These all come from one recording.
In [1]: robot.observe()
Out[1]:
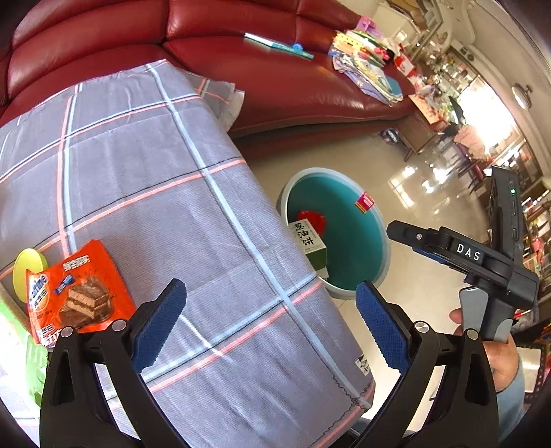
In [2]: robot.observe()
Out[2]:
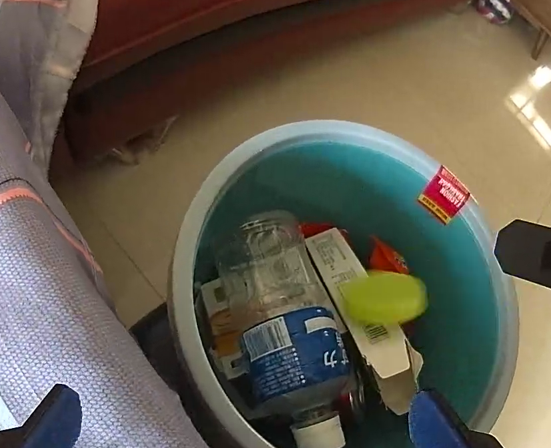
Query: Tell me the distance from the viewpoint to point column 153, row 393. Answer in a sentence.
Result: Point column 153, row 393 sits about 5.1 inches away.
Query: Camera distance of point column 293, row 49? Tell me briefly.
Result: 27.6 inches or so.
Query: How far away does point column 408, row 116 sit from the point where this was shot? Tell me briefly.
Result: About 38.1 inches.
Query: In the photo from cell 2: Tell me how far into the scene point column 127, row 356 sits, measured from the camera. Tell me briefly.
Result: Depth: 5.3 inches.
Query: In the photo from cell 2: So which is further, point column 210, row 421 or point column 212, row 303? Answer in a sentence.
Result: Point column 212, row 303 is more distant.
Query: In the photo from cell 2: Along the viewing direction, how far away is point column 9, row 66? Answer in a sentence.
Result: Its depth is about 11.4 inches.
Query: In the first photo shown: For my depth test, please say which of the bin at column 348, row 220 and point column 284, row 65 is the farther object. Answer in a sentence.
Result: The farther one is point column 284, row 65.
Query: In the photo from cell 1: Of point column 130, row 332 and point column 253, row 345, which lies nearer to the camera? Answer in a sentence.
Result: Point column 130, row 332 sits closer.
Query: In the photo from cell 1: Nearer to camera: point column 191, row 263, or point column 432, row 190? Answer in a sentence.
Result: The closer one is point column 191, row 263.
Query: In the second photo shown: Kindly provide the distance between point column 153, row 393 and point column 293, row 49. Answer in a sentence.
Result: It's about 27.2 inches.
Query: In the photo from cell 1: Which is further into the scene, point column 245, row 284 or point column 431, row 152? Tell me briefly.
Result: point column 431, row 152
